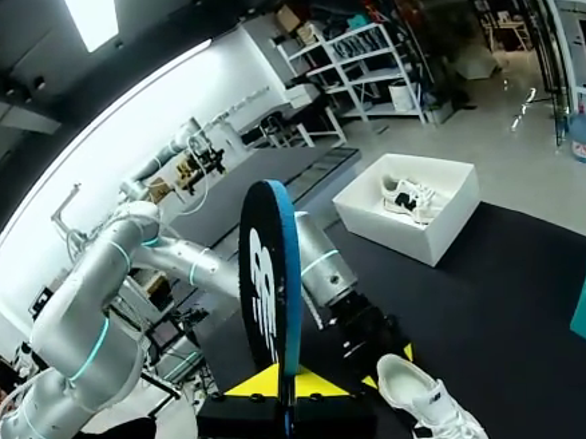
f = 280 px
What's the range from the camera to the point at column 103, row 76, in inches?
Close to 133.0 in.

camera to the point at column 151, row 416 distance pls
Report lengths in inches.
63.4 in or so.

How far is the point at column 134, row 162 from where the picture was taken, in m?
Its depth is about 4.051 m.

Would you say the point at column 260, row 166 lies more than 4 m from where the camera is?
No

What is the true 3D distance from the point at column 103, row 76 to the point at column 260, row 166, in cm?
Somewhere around 359.6 cm.

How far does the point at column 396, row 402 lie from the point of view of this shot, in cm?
Roughly 40.3 cm.

